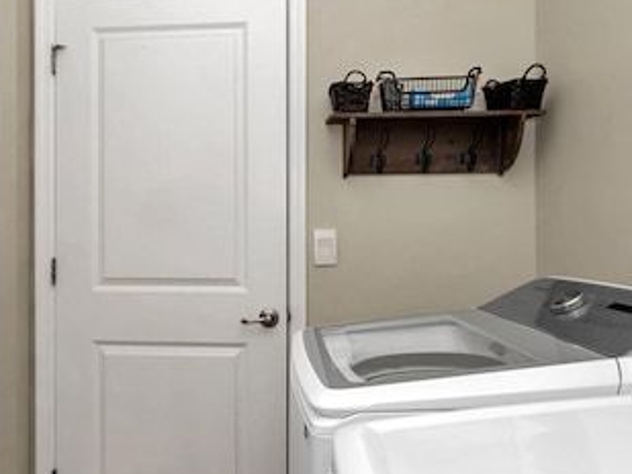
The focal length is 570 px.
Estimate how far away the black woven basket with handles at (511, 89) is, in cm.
184.3
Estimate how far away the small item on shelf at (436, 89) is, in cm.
186.9
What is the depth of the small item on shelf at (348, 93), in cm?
188.3
